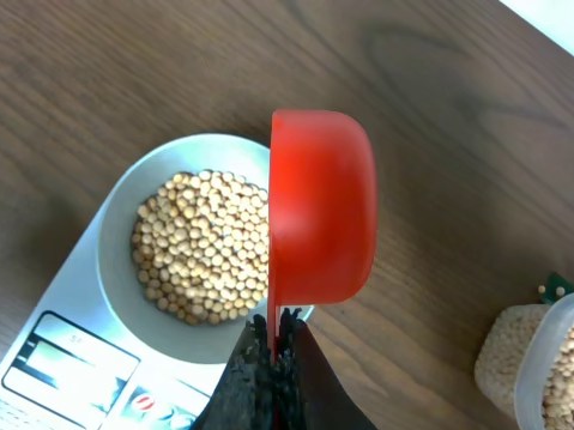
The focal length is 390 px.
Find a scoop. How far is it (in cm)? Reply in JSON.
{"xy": [321, 157], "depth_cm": 9.4}
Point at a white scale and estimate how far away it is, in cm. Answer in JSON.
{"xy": [82, 375], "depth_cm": 24.4}
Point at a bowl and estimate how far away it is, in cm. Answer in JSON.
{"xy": [215, 151], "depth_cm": 21.7}
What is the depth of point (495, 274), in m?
0.328
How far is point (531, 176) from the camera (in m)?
0.342
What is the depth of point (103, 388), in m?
0.246
